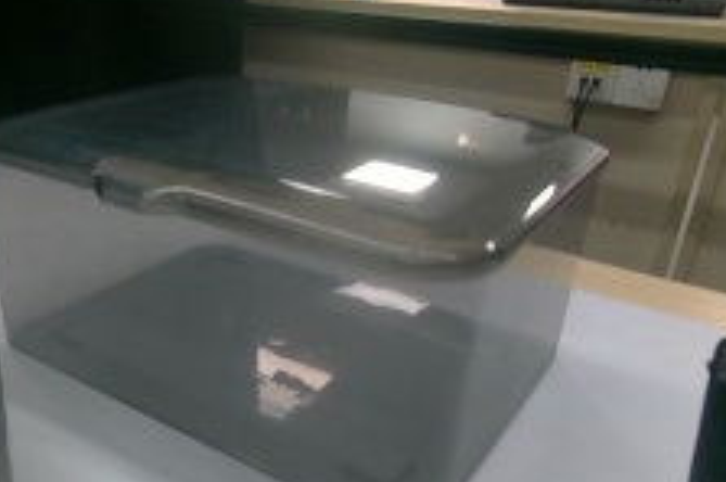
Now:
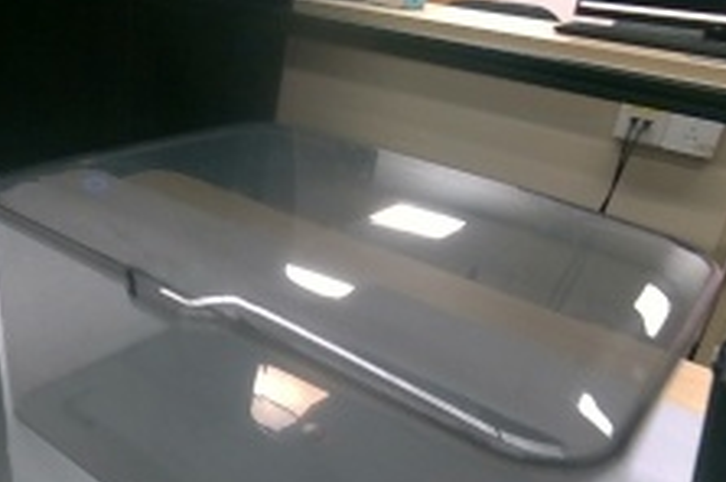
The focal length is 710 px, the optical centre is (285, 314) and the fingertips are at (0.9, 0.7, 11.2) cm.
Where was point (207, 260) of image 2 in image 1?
[165, 163]
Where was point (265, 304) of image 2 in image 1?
[215, 190]
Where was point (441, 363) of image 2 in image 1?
[362, 211]
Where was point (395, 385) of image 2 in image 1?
[325, 232]
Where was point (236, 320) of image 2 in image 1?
[189, 203]
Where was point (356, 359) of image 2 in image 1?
[293, 219]
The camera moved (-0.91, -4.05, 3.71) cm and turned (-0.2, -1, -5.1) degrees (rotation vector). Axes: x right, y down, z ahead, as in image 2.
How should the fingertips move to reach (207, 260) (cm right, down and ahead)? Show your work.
In image 1: (165, 163)
Lens distortion: small
Without the rotation = (165, 163) rotated by (0.2, 1, 5.1) degrees = (192, 151)
Disparity in y = 151 - 260 = -109 px
Pixels from centre = 151 - 314 = -163 px
Depth = (focal length · move down - pixels from centre · move ahead) / disparity = (710 · (-4.05) - (-163) · 3.71) / (-109) = (-2875.5 - (-604.73)) / (-109) = -2270.77 / (-109) = 20.8 cm
Right of the camera = (x - centre x) · depth / focal length = (207 - 285) · 20.8 / 710 = -2.3 cm
Down from the camera = (y - centre y) · depth / focal length = (260 - 314) · 20.8 / 710 = -1.6 cm
From the fingertips = (right, down, depth) - fingertips = (-2.3, -1.6, 20.8) - (0.9, 0.7, 11.2) = (-3.2, -2.3, 9.6) cm
Would closing now pinch that exact spot? no
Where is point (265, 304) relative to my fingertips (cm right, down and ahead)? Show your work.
In image 1: (215, 190)
Lens distortion: small
Without the rotation = (215, 190) rotated by (0.2, 1, 5.1) degrees = (239, 182)
Disparity in y = 182 - 304 = -122 px
Pixels from centre = 182 - 314 = -132 px
Depth = (focal length · move down - pixels from centre · move ahead) / disparity = (710 · (-4.05) - (-132) · 3.71) / (-122) = (-2875.5 - (-489.72)) / (-122) = -2385.78 / (-122) = 19.6 cm
Right of the camera = (x - centre x) · depth / focal length = (265 - 285) · 19.6 / 710 = -0.6 cm
Down from the camera = (y - centre y) · depth / focal length = (304 - 314) · 19.6 / 710 = -0.3 cm
From the fingertips = (right, down, depth) - fingertips = (-0.6, -0.3, 19.6) - (0.9, 0.7, 11.2) = (-1.5, -1.0, 8.4) cm
Would closing now pinch that exact spot? no
